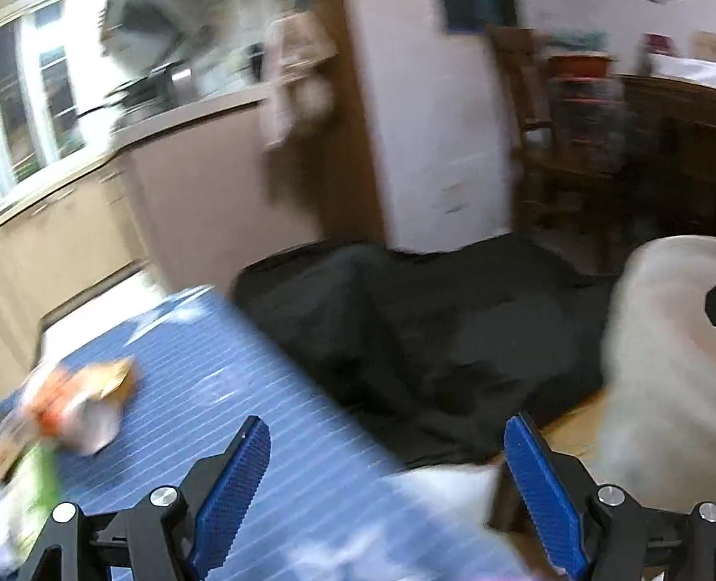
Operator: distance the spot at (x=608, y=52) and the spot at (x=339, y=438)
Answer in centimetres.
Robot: 185.5cm
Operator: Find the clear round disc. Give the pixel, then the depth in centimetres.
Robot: clear round disc not found
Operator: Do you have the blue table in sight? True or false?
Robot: true
